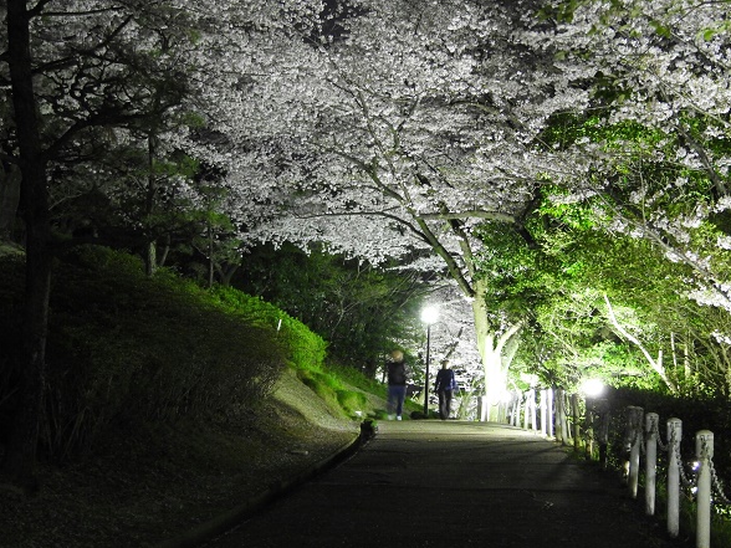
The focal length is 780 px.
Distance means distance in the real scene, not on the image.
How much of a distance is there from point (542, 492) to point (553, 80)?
36.5ft

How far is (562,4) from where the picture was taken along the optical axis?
7115 millimetres

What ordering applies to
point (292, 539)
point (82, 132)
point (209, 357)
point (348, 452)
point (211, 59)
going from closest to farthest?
point (292, 539), point (82, 132), point (209, 357), point (348, 452), point (211, 59)

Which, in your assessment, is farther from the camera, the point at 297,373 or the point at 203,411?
the point at 297,373

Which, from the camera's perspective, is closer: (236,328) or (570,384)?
(236,328)

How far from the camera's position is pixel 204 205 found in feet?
63.0

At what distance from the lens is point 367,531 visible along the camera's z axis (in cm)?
662

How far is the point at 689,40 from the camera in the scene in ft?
36.2

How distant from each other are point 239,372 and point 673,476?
6802mm

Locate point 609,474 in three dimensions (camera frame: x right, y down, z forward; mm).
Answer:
(3054, 2502, 9807)

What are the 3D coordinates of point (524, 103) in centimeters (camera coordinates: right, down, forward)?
(364, -392, 1806)

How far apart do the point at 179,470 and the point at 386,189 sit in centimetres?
1307

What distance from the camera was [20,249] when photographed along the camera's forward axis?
16.4 m

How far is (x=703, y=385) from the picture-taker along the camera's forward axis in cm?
1333

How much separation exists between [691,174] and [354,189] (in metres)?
10.8

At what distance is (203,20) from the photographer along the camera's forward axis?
581 inches

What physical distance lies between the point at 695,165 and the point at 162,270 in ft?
40.9

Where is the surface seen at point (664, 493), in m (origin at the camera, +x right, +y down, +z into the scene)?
(2.99, 2.20, 7.84)

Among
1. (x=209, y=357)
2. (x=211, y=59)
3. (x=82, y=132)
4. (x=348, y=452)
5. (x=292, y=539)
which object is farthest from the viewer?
(x=211, y=59)

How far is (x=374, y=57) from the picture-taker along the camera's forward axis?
61.1 ft

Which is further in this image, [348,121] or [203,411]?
[348,121]

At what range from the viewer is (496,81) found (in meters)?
18.2

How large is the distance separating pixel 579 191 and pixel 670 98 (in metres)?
2.06
